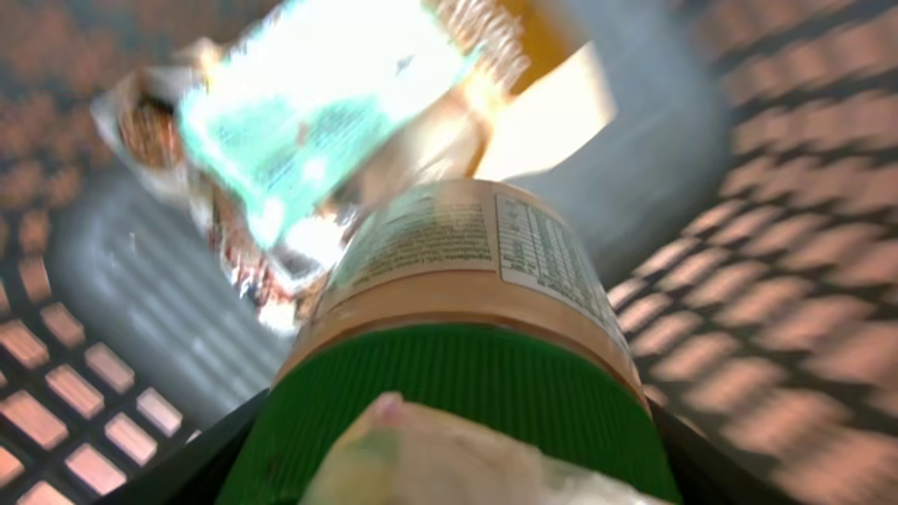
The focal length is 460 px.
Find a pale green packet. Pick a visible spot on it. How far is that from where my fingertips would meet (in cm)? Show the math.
Where the fingertips would meet: at (446, 415), depth ≈ 9.5 cm
Pale green packet: at (341, 68), depth ≈ 20.3 cm
Ahead = object depth − fingertip depth = 20.3 − 9.5 = 10.8 cm
Right of the fingertips ≈ -4.8 cm
Down from the fingertips ≈ -11.7 cm
Straight-line distance = √(ahead² + right² + down²) = √(10.8² + (-4.8)² + (-11.7)²) = 16.6 cm
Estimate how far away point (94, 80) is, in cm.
18.1
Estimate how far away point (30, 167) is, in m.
0.197
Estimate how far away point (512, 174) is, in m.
0.256
